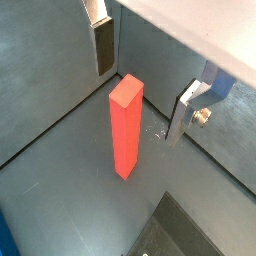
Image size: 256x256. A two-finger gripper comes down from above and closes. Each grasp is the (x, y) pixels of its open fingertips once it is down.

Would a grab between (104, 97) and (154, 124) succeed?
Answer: Yes

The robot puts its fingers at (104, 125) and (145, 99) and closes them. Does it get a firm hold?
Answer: Yes

